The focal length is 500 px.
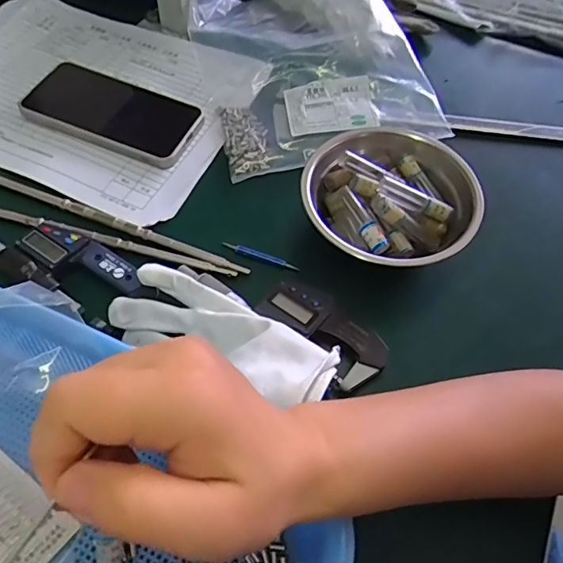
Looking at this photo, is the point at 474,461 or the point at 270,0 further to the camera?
the point at 270,0

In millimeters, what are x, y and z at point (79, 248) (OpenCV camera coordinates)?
(-148, -24, 362)

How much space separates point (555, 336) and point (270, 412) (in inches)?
9.80

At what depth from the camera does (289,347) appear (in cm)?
28.3

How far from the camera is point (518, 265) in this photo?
1.220 ft

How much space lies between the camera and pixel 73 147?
428 millimetres

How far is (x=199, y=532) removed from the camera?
14.7cm

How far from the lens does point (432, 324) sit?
386mm

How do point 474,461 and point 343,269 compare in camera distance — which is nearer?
point 474,461

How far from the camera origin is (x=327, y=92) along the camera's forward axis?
0.46 m

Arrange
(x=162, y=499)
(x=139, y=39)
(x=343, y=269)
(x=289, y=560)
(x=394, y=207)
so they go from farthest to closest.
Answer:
(x=139, y=39)
(x=343, y=269)
(x=394, y=207)
(x=289, y=560)
(x=162, y=499)

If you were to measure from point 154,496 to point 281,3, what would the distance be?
54.9cm

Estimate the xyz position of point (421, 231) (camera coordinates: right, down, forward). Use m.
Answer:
(0.104, -0.037, 0.369)

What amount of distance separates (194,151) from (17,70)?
0.666ft

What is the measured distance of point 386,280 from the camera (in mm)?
394

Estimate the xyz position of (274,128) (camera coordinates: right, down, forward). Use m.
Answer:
(-0.006, -0.138, 0.445)

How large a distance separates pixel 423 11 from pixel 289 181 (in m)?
0.29

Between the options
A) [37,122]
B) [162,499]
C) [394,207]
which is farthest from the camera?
[37,122]

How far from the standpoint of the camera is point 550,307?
14.12 inches

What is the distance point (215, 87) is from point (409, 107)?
18.5cm

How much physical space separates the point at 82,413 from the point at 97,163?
12.64 inches

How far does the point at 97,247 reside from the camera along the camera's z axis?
36.6 centimetres

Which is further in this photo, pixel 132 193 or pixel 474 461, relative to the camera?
pixel 132 193
